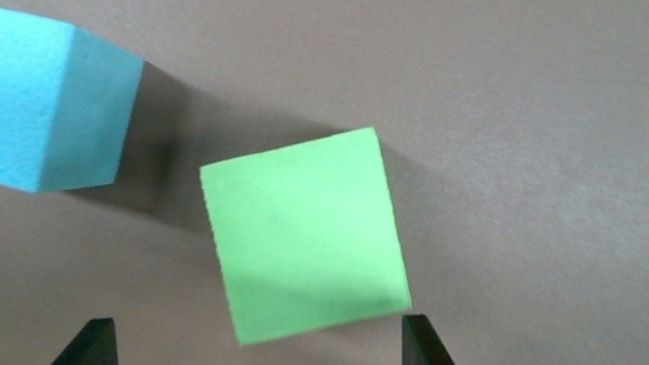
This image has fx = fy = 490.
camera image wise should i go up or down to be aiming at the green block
Up

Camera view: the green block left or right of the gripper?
Right

